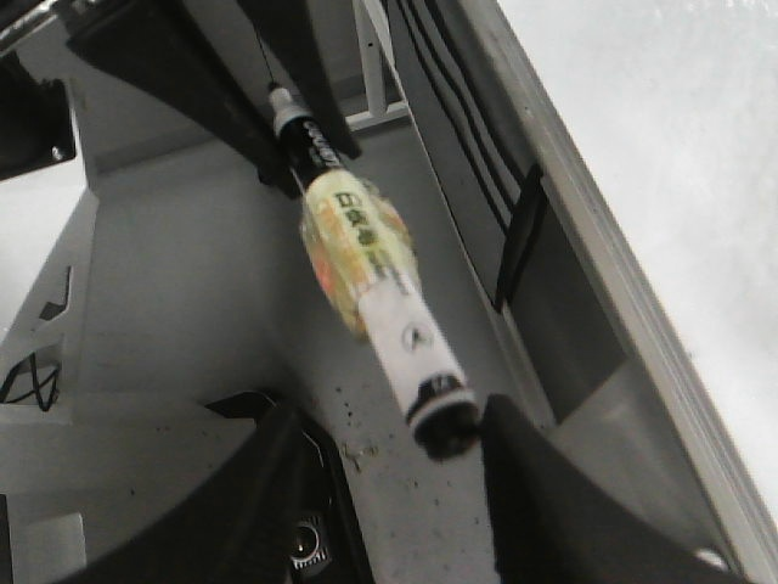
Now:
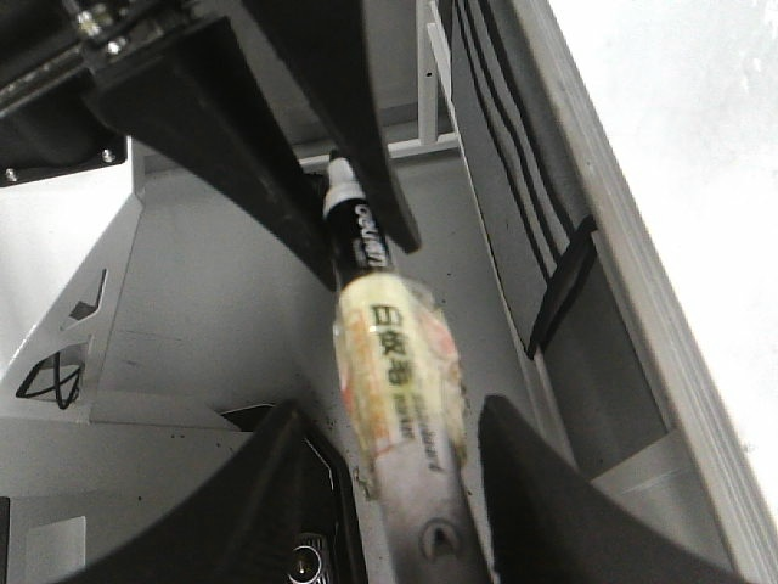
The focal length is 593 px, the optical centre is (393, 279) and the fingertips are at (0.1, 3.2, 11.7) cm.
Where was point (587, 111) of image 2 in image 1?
[519, 57]
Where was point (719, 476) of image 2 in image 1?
[669, 384]
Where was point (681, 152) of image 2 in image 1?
[608, 87]
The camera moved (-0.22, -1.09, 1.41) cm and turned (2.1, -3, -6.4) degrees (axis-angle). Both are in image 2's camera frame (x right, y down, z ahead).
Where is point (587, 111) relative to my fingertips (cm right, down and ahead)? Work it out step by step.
In image 1: (519, 57)
Lens distortion: small, but the point shifts too little to triangulate reliably
Estimated depth ≈ 30.7 cm
Right of the camera ≈ 9.9 cm
Down from the camera ≈ -8.6 cm
From the fingertips = (right, down, depth) - fingertips = (9.9, -8.6, 30.7) - (0.1, 3.2, 11.7) = (9.8, -11.8, 19.0) cm
If I closed now, would that point be between the fingertips? no
